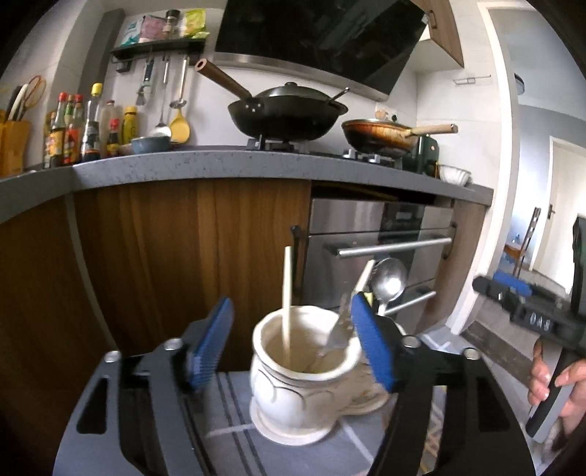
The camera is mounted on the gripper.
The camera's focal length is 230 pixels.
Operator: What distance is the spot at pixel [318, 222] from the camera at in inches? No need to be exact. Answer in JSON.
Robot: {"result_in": 19}
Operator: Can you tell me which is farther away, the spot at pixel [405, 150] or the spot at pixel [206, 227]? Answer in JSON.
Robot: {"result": "spot at pixel [405, 150]"}
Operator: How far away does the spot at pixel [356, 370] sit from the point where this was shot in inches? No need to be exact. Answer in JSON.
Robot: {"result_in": 7}
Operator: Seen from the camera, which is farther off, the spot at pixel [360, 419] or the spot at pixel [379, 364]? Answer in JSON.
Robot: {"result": "spot at pixel [360, 419]"}
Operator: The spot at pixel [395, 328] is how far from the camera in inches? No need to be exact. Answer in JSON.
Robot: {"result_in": 3}
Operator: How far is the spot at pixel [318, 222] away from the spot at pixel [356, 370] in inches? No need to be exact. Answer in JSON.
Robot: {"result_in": 13}
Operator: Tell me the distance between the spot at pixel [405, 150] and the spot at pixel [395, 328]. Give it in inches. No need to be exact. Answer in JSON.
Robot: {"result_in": 34}
